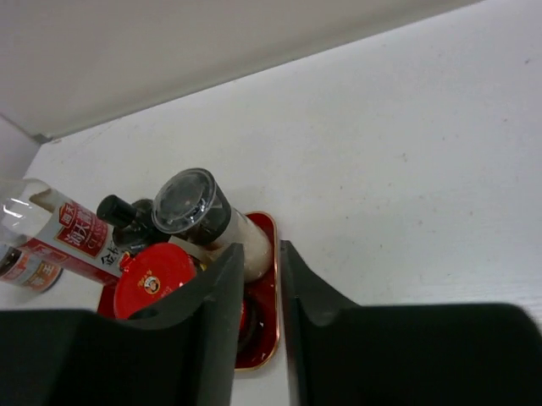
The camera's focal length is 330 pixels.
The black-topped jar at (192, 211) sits 126 mm from the gripper's fingertips.
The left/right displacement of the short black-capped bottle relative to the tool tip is 117 mm to the left.
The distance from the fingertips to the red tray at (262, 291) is 208 mm.
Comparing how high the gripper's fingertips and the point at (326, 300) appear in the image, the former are higher.
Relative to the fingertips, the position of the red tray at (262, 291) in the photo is lower.
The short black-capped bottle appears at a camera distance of 301 mm.
